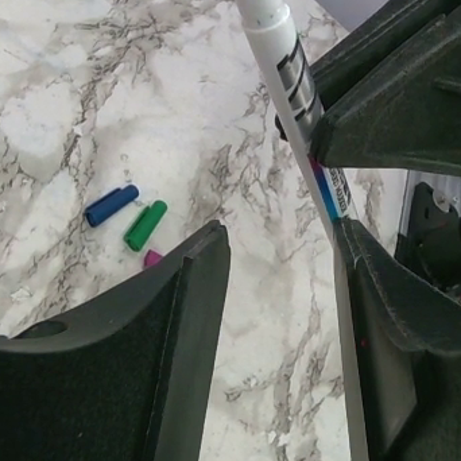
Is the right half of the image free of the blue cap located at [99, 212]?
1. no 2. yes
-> 2. yes
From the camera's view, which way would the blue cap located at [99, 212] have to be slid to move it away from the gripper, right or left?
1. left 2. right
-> 1. left
